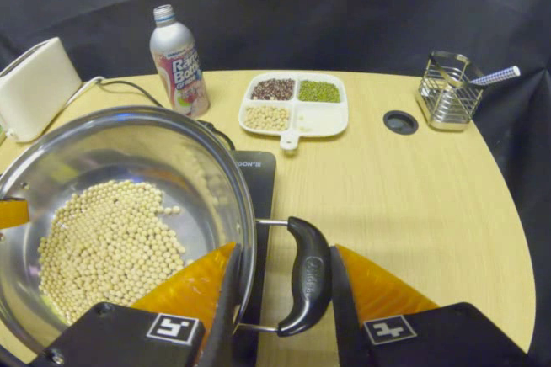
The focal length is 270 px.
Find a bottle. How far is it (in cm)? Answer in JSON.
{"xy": [173, 47], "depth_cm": 32.1}
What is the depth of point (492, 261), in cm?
20.7
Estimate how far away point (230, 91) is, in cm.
47.1
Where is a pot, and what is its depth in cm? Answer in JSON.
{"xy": [147, 144], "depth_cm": 21.6}
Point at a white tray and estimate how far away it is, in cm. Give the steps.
Position in the image: (318, 117)
Endpoints: (239, 109), (348, 113)
Span in the image = √((348 - 239)² + (113 - 109)²) = 109 px
Real span ≈ 16.2 cm
Distance = focal length · real span / span in the image = 270 · 16.2 / 109 = 40.1 cm
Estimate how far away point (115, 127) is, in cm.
21.1
